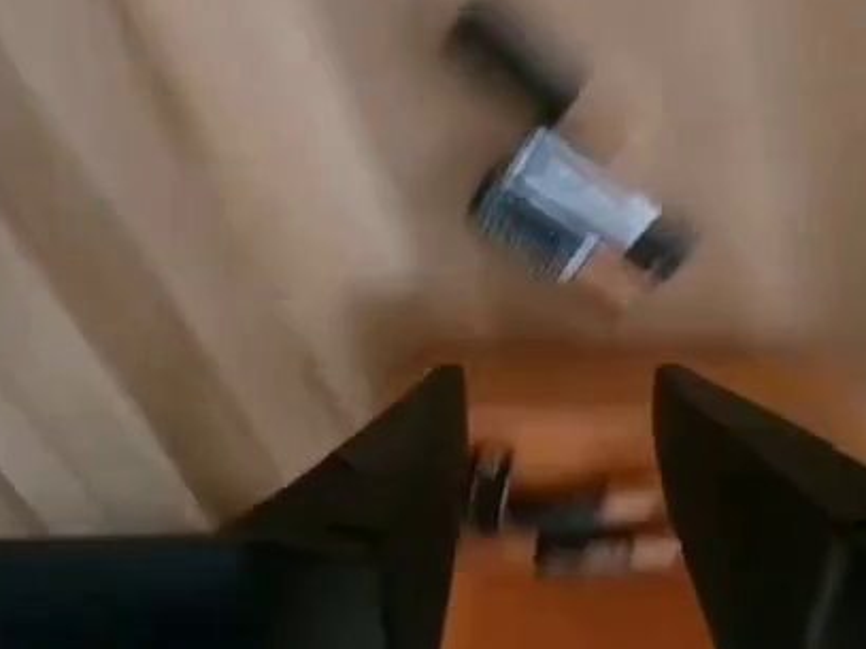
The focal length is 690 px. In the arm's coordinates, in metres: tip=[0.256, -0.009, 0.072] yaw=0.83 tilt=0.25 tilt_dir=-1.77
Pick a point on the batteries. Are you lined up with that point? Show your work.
Batteries: at (560, 211)
Where the gripper would land: (616, 200)
Gap right in the image ≈ -0.015 m
Gap up in the image ≈ -0.004 m
Image right, in the arm's axes = (cos(yaw), sin(yaw)) = (cos(0.83), sin(0.83)) = (0.675, 0.738)
Image up, in the arm's axes = (-sin(yaw), cos(yaw)) = (-0.738, 0.675)
Move = gap right × image right + gap up × image up = -0.015 × (0.675, 0.738) + (-0.004) × (-0.738, 0.675) = (-0.007, -0.014) m
New position = tip + move = (0.256, -0.009) + (-0.007, -0.014) = (0.249, -0.023) m
Distance to move = √((-0.007)² + (-0.014)²) = 0.016 m
Lined up (within 0.02 m)? 0.016 < 0.02, so yes
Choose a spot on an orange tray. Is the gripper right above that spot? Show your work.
Orange tray: at (581, 420)
Where the gripper would land: (616, 200)
Gap right in the image ≈ -0.003 m
Gap up in the image ≈ -0.061 m
Image right, in the arm's axes = (cos(yaw), sin(yaw)) = (cos(0.83), sin(0.83)) = (0.675, 0.738)
Image up, in the arm's axes = (-sin(yaw), cos(yaw)) = (-0.738, 0.675)
Move = gap right × image right + gap up × image up = -0.003 × (0.675, 0.738) + (-0.061) × (-0.738, 0.675) = (0.043, -0.043) m
New position = tip + move = (0.256, -0.009) + (0.043, -0.043) = (0.299, -0.052) m
Distance to move = √(0.043² + (-0.043)²) = 0.061 m
Lined up (within 0.02 m)? 0.061 ≥ 0.02, so no
